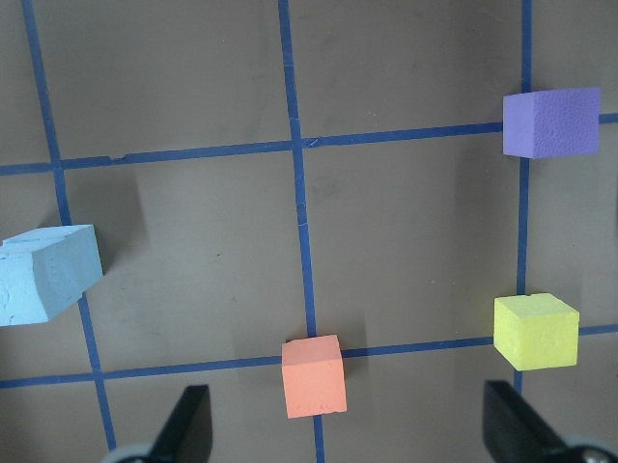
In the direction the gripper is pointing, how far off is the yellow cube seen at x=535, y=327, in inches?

11.0

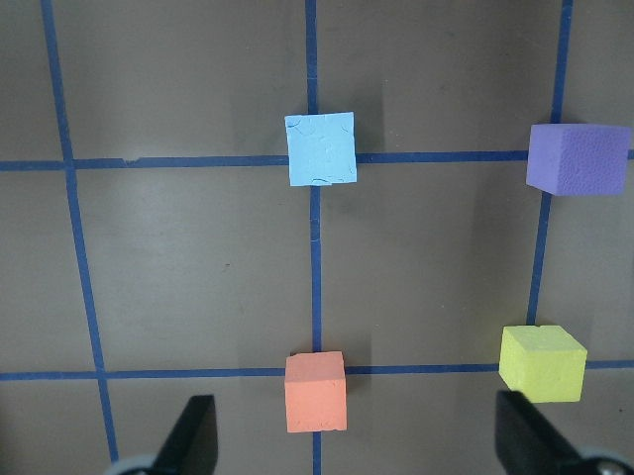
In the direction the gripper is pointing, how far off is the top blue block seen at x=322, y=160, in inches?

9.9

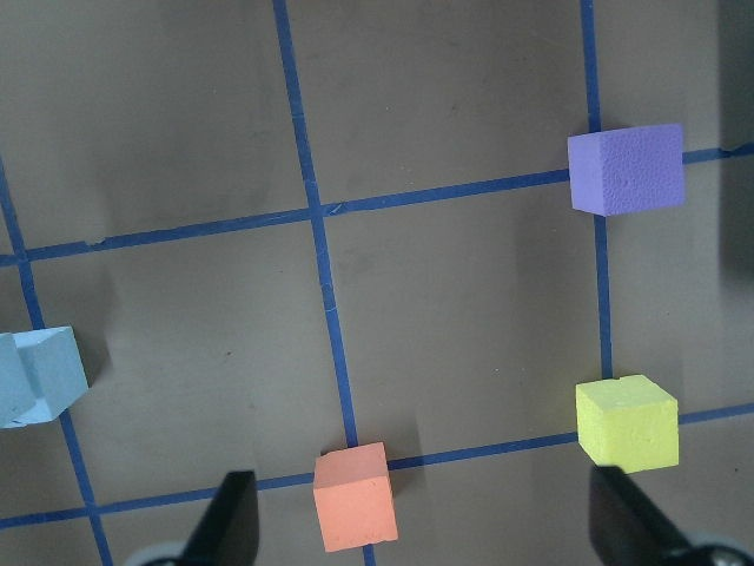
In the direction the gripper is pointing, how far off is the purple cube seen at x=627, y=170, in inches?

9.7

